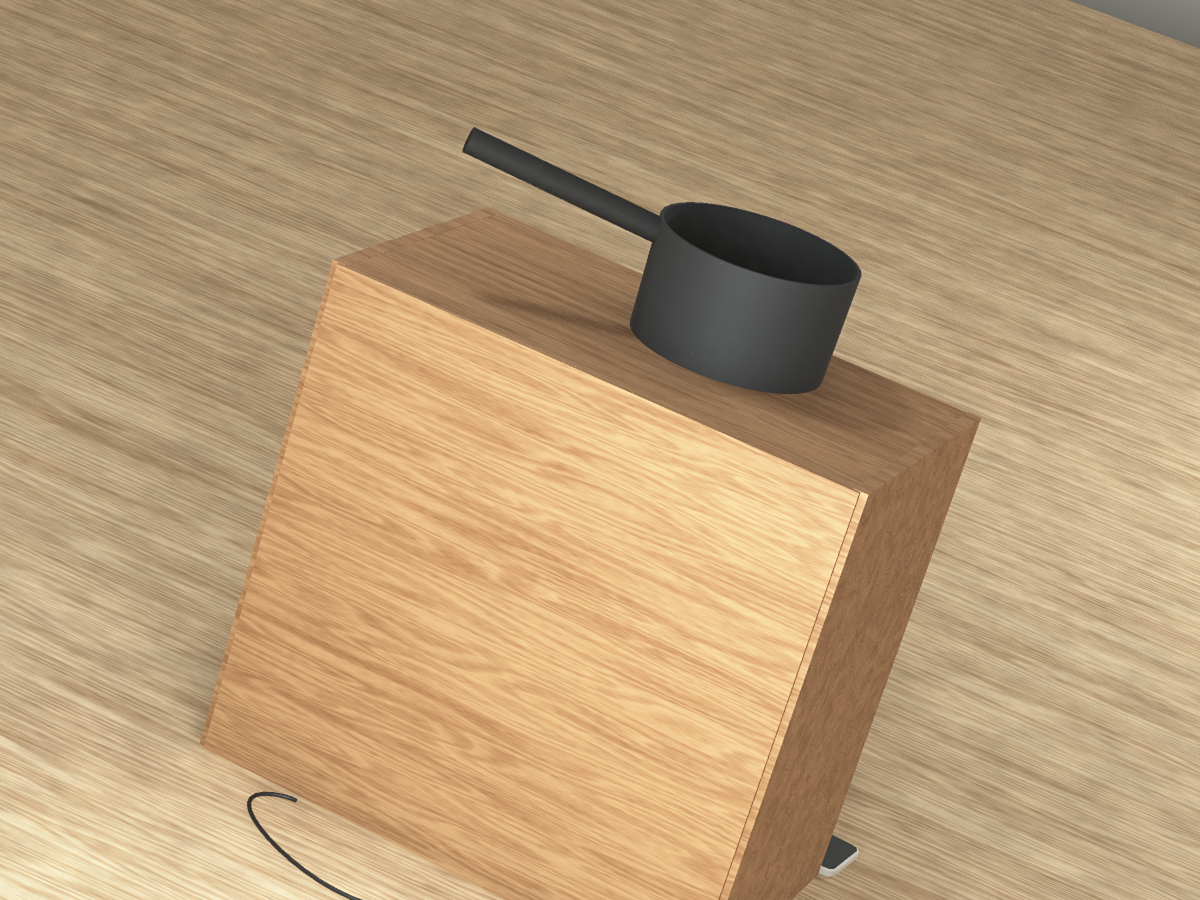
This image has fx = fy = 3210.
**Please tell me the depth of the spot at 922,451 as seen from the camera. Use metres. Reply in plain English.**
By my estimate, the spot at 922,451 is 2.52 m from the camera.

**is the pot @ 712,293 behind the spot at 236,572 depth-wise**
no

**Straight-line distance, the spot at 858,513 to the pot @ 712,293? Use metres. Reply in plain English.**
Straight-line distance, the spot at 858,513 to the pot @ 712,293: 0.23 m.

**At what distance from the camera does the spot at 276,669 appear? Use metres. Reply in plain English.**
The camera is separated from the spot at 276,669 by 2.64 m.

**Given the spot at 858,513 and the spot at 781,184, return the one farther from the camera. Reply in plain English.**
From the camera's viewpoint, the farther of the spot at 858,513 and the spot at 781,184 is the spot at 781,184.

